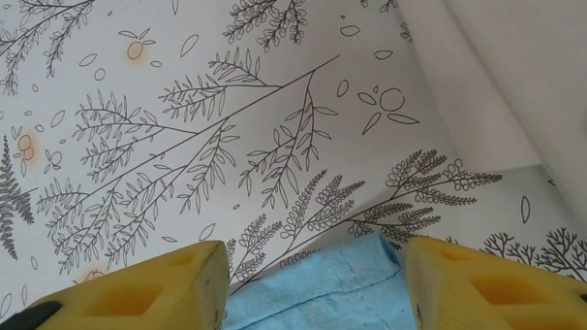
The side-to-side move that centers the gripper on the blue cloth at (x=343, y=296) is 0.4 in right.
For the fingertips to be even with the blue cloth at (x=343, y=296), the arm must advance 0.7 in.
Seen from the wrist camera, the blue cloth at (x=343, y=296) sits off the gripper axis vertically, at 1.4 in down.
